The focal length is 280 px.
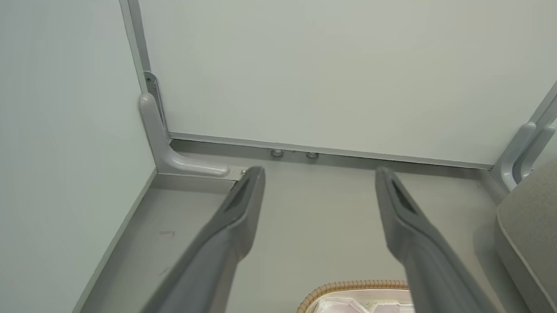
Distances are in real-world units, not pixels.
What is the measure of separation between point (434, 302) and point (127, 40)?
544 mm

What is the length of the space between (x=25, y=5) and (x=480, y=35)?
73.5 centimetres

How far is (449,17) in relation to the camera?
1.704ft

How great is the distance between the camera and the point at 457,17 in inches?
20.40

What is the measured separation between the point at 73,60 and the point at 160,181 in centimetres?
40.7

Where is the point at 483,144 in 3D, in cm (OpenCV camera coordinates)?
(58.2, -3.6, 70.6)

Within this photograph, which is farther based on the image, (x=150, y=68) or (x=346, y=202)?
(x=346, y=202)

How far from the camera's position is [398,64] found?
0.588m

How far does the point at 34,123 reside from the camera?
0.313m

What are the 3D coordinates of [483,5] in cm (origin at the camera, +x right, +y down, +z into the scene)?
(41.3, -30.8, 50.0)

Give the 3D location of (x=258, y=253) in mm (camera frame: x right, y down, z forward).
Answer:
(-40, 203, 579)

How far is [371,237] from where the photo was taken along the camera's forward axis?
622mm

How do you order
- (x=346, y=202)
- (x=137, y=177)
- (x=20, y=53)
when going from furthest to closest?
(x=346, y=202) > (x=137, y=177) > (x=20, y=53)

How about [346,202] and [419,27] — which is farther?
[346,202]

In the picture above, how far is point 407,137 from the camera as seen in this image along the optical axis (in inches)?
27.88

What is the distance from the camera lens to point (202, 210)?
660 mm

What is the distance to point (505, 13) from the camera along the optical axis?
1.653ft

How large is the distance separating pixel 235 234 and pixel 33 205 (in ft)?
1.162

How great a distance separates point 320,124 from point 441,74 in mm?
307

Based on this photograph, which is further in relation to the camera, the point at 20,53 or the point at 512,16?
the point at 512,16

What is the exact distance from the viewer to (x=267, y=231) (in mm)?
623

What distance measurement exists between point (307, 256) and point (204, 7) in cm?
54.2

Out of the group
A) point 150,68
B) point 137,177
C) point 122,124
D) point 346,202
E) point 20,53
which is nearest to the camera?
point 20,53
